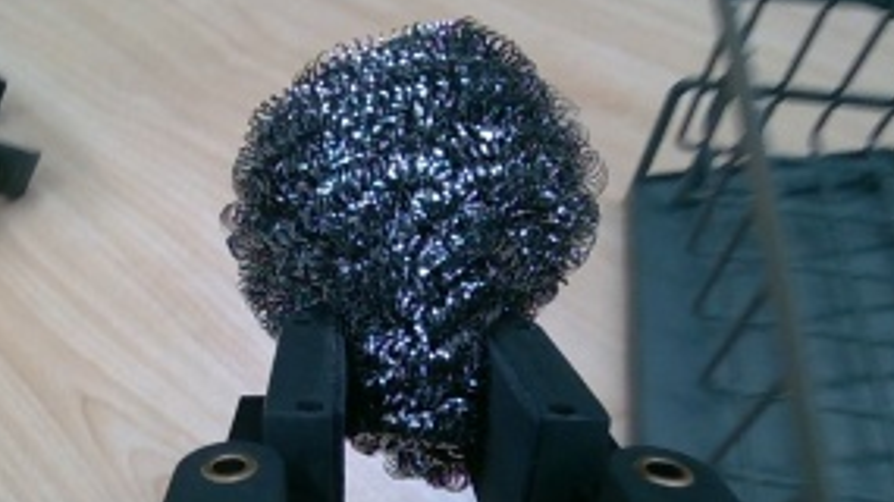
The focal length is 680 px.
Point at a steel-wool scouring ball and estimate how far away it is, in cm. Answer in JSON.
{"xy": [418, 174], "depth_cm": 9.6}
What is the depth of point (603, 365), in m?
0.25
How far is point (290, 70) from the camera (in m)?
0.37
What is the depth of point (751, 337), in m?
0.24
